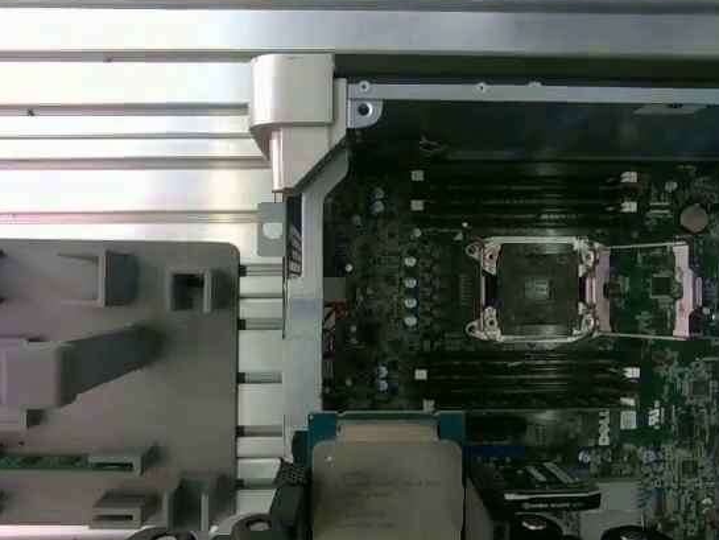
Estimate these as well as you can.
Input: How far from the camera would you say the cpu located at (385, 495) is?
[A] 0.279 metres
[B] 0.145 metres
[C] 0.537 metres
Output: [B]
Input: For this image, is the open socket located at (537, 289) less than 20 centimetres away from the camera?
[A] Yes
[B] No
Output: [B]
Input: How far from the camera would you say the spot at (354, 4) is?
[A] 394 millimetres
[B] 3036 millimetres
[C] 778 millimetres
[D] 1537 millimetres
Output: [A]
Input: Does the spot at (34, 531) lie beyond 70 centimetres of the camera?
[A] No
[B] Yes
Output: [A]
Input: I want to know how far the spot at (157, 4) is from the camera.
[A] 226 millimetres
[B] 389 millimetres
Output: [B]
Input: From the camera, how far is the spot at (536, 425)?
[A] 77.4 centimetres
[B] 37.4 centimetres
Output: [B]
